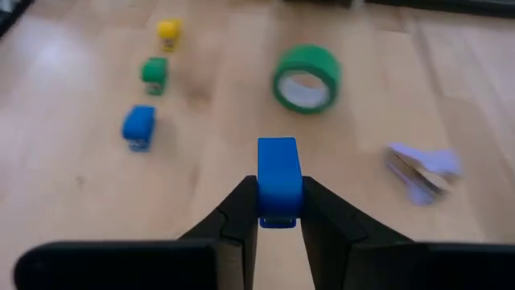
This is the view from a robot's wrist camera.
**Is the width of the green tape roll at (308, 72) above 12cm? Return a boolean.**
false

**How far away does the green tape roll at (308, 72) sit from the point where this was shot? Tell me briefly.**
Roughly 21.5cm from the viewpoint.

